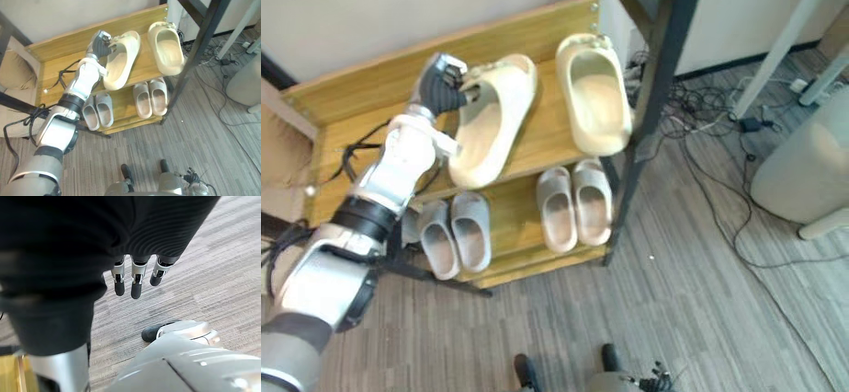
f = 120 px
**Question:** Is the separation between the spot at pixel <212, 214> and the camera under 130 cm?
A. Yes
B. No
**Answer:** A.

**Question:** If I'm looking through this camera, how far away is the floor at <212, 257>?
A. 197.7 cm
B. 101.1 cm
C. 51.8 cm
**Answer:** C.

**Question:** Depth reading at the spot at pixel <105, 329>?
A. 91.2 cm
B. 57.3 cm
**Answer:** B.

